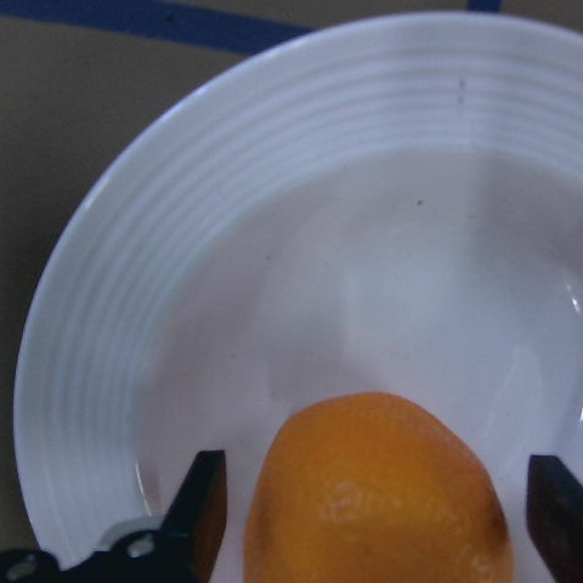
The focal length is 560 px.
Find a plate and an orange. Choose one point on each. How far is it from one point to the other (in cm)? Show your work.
Plate: at (437, 209), depth: about 15.3 cm
Orange: at (373, 494), depth: about 12.5 cm
Offset across the image: about 7.1 cm
Depth offset = 15.3 - 12.5 = 2.8 cm
Total distance = sqrt(offset across the image^2 + depth offset^2) = sqrt(7.1^2 + 2.8^2) = 7.6 cm
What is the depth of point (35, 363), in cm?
14.2
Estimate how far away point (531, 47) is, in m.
0.130
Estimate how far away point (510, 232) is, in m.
0.157
